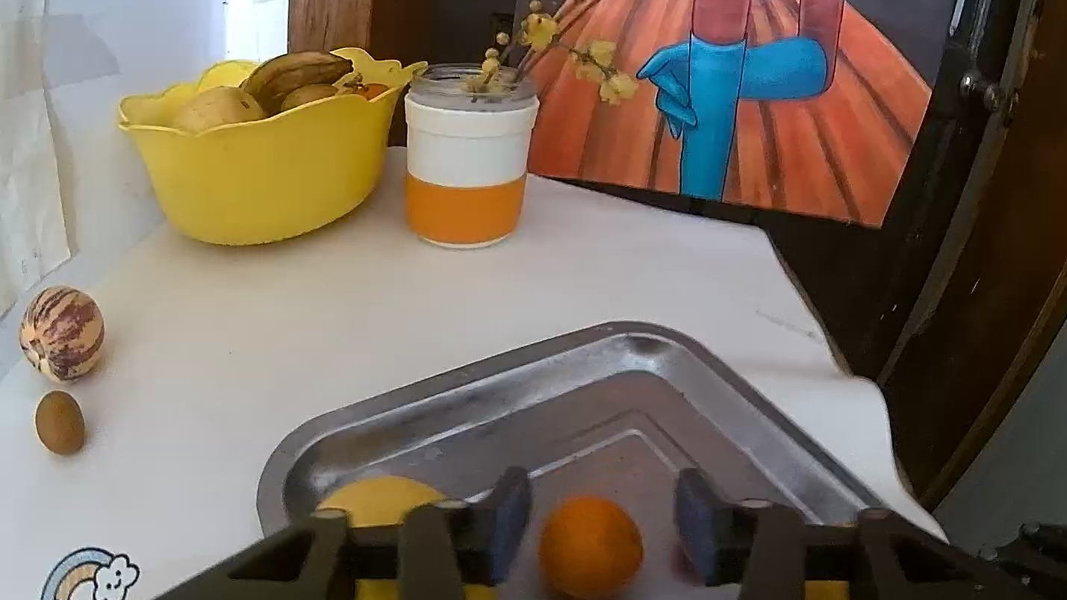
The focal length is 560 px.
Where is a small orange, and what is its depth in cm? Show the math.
Location: (590, 550)
Opposite edges: (543, 526), (634, 578)
Apparent size = sqrt((634 - 543)^2 + (578 - 526)^2) = 105 px
Real size: about 3.1 cm
Distance from the camera = focal length * real size / apparent size = 560 * 3.1 / 105 = 16.5 cm
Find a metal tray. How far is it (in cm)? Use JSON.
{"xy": [464, 397], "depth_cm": 22.3}
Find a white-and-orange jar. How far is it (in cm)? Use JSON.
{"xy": [467, 180], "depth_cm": 31.1}
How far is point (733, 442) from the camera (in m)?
0.235
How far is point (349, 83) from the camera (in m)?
0.339
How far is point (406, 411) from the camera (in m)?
0.210
